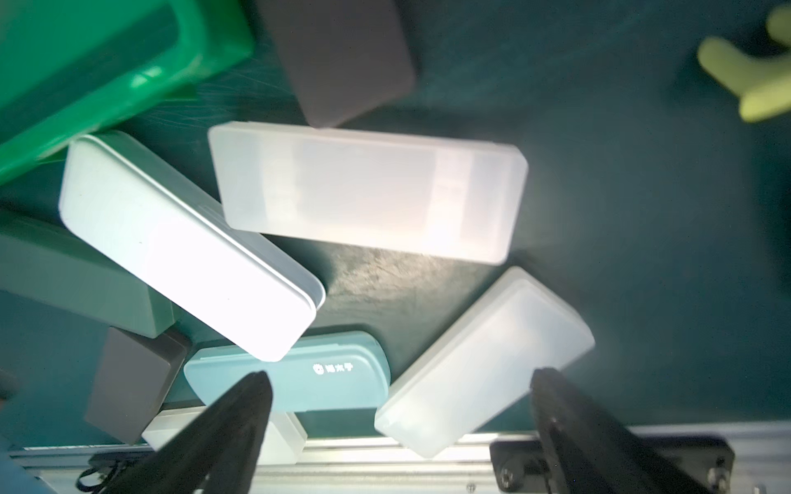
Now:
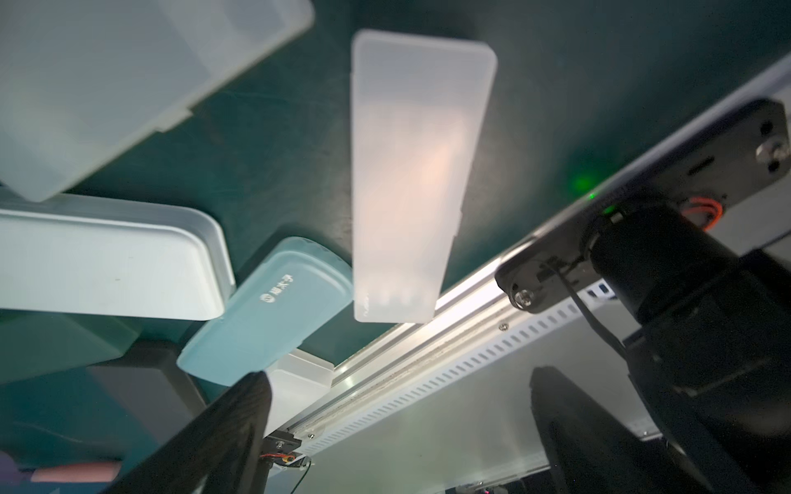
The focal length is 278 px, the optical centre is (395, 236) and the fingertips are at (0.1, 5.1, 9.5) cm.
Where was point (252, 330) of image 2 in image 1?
[281, 381]
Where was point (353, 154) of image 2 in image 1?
[469, 323]
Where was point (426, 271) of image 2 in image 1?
[451, 423]
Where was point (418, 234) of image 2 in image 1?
[462, 393]
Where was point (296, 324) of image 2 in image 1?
[317, 397]
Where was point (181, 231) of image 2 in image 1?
[308, 298]
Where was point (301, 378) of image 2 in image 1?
[279, 435]
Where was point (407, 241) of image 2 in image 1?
[451, 393]
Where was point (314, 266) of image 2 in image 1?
[372, 368]
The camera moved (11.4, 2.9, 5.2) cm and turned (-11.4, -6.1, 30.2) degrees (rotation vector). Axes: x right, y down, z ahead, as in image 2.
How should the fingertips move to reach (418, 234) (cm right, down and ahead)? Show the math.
Match in image 1: (462, 393)
Lens distortion: small
With the camera's turn undone = (462, 393) rotated by (11.4, 6.1, -30.2) degrees = (542, 275)
Parallax in x = 542 - 418 = 124 px
Pixels from centre = 542 - 395 = 147 px
Depth = (focal length * move right - pixels from centre * move ahead) / parallax = (278 * 11.4 - 147 * 5.2) / 124 = (3169.2 - 764.4) / 124 = 2404.8 / 124 = 19.4 cm
Right of the camera = (x - centre x) * depth / focal length = (418 - 395) * 19.4 / 278 = 1.6 cm
Down from the camera = (y - centre y) * depth / focal length = (234 - 236) * 19.4 / 278 = -0.1 cm
From the fingertips = (right, down, depth) - fingertips = (1.6, -0.1, 19.4) - (0.1, 5.1, 9.5) = (1.5, -5.2, 9.9) cm
Between the fingers? no
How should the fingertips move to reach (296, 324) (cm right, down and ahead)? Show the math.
Match in image 1: (317, 397)
Lens distortion: small
With the camera's turn undone = (317, 397) rotated by (11.4, 6.1, -30.2) degrees = (421, 339)
Parallax in x = 421 - 296 = 125 px
Pixels from centre = 421 - 395 = 26 px
Depth = (focal length * move right - pixels from centre * move ahead) / parallax = (278 * 11.4 - 26 * 5.2) / 125 = (3169.2 - 135.2) / 125 = 3034 / 125 = 24.3 cm
Right of the camera ~ -8.7 cm
Down from the camera ~ 7.2 cm
From the fingertips = (right, down, depth) - fingertips = (-8.7, 7.2, 24.3) - (0.1, 5.1, 9.5) = (-8.8, 2.1, 14.8) cm
Between the fingers? no
